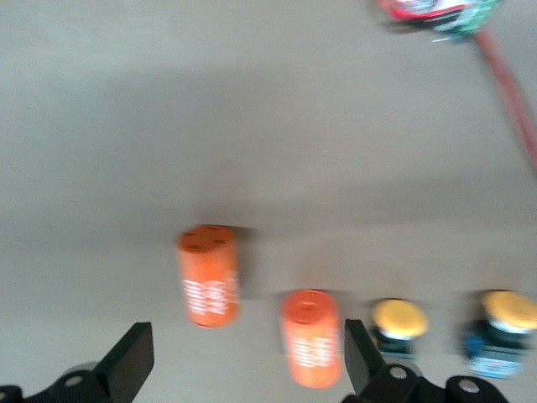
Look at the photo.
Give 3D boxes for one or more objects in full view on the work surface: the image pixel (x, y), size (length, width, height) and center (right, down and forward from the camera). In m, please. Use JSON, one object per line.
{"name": "orange cylindrical container", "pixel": [206, 254], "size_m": [0.079, 0.045, 0.041], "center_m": [-0.048, 0.063, 0.281]}

